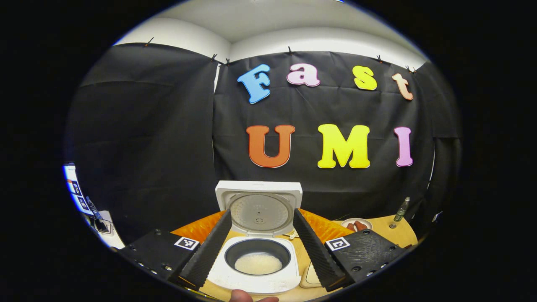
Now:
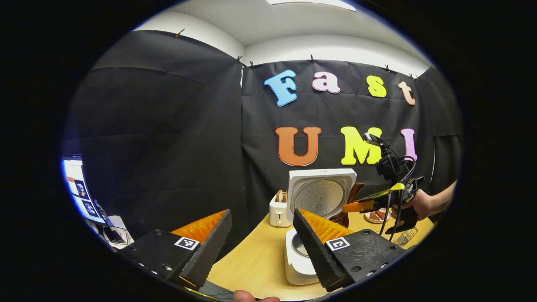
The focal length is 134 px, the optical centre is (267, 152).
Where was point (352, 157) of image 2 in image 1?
[331, 159]
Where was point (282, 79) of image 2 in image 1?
[255, 75]
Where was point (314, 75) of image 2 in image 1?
[291, 68]
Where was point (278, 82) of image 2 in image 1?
[252, 77]
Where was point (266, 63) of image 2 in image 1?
[242, 59]
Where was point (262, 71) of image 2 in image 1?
[237, 68]
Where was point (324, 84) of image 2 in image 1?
[301, 76]
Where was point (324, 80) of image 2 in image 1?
[301, 73]
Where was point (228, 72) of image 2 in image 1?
[202, 72]
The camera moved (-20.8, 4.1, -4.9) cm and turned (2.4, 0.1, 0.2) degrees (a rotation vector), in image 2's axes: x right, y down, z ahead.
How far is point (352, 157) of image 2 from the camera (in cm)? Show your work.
Match in image 1: (331, 159)
Lens distortion: too large to triangulate
Estimated depth ≈ 82.3 cm
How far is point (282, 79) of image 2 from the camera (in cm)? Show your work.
Match in image 1: (255, 75)
Lens distortion: too large to triangulate
Estimated depth ≈ 94.2 cm
